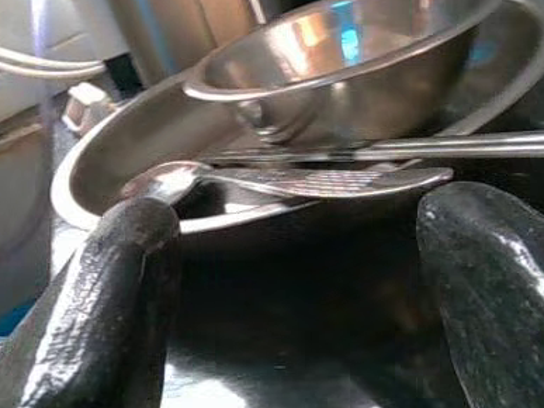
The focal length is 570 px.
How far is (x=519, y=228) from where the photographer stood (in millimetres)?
76

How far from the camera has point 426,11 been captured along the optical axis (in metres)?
0.220

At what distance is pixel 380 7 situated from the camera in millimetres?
234

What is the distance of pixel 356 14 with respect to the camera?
240mm

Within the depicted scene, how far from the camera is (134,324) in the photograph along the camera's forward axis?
63mm

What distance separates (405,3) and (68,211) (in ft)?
0.499

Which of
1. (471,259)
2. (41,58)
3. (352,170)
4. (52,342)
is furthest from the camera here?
(41,58)

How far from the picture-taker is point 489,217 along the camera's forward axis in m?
0.080

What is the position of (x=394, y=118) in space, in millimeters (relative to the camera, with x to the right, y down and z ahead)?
(39, -27, 186)

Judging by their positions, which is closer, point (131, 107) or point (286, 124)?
point (286, 124)

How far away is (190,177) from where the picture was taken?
0.203m

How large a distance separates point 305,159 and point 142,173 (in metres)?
0.082

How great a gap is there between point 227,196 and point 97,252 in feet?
0.433

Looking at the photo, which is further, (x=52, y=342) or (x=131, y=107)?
(x=131, y=107)

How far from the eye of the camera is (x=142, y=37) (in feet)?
1.125

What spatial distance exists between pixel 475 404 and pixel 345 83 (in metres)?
0.111

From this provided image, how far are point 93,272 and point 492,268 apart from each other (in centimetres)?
5.0

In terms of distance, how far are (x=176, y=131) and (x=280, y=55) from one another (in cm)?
6.2

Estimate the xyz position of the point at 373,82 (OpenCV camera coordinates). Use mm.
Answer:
(30, -36, 173)

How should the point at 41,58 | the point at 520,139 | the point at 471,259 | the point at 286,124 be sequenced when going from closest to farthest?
the point at 471,259 < the point at 520,139 < the point at 286,124 < the point at 41,58

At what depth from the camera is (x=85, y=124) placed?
0.364 meters

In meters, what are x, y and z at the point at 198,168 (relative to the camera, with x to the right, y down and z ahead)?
(-0.027, -0.013, 0.205)

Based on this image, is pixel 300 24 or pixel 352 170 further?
pixel 300 24
